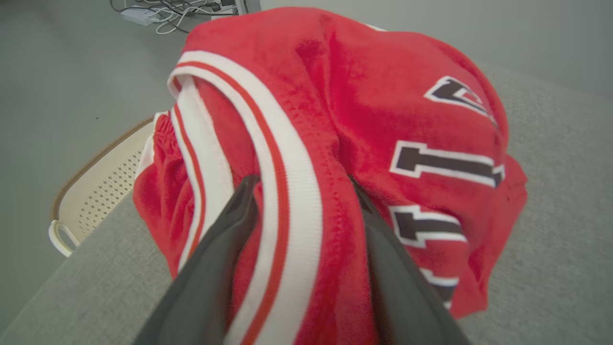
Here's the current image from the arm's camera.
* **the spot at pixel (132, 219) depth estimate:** 164 mm
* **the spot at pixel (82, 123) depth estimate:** 724 mm
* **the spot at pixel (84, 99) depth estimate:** 801 mm
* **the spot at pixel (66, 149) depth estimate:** 663 mm
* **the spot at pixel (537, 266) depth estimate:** 114 mm
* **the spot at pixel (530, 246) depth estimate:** 120 mm
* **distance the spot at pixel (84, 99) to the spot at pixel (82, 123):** 144 mm
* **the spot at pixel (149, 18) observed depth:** 1079 mm
